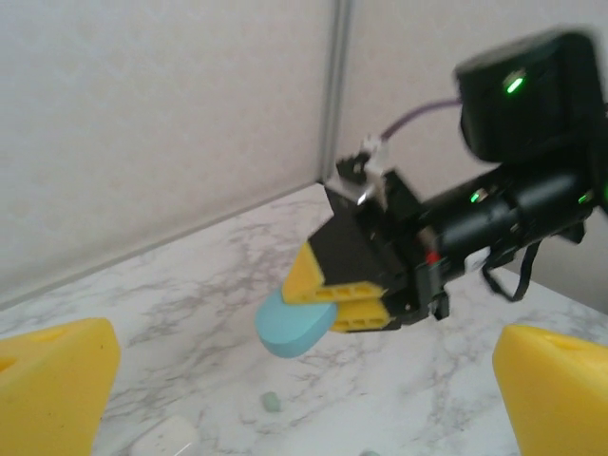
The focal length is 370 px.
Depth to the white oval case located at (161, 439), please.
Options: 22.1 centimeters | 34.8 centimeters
34.8 centimeters

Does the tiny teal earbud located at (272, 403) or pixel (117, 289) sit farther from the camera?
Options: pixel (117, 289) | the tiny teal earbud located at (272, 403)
pixel (117, 289)

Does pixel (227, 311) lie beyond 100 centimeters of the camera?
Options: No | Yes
No

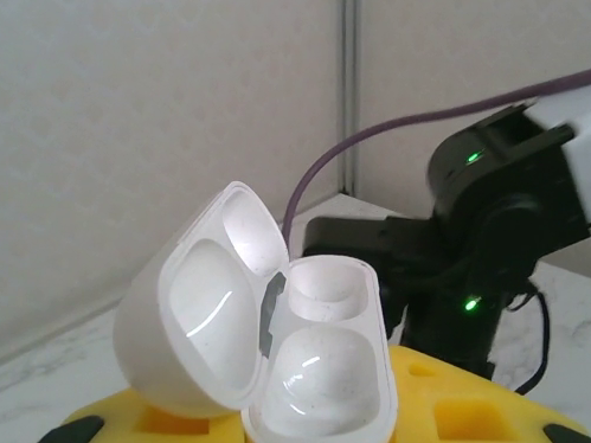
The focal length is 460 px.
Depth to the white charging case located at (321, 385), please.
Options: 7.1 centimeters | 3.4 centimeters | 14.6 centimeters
7.1 centimeters

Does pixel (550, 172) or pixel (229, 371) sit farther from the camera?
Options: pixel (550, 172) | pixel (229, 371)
pixel (550, 172)

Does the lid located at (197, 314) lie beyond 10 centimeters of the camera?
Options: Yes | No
No

